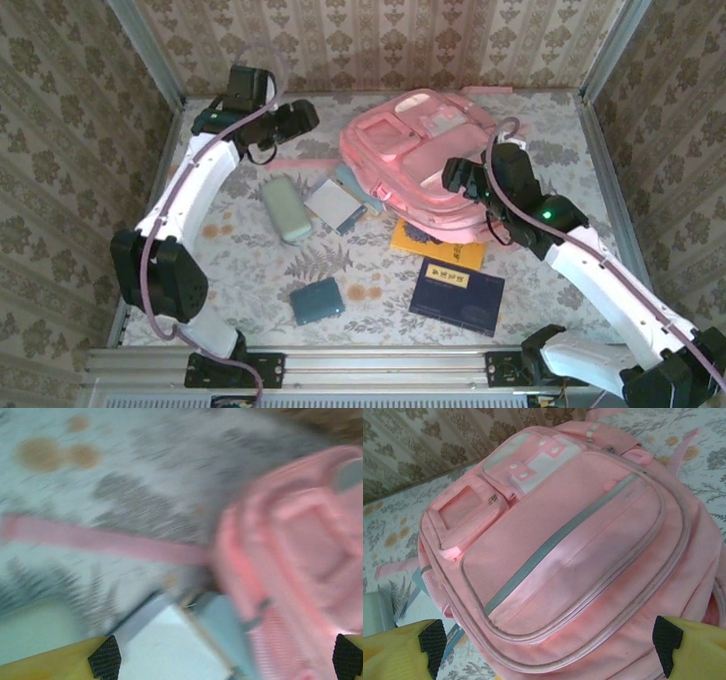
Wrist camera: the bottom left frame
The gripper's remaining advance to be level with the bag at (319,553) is 19.8 cm.
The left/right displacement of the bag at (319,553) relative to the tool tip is 10.3 cm to the right.
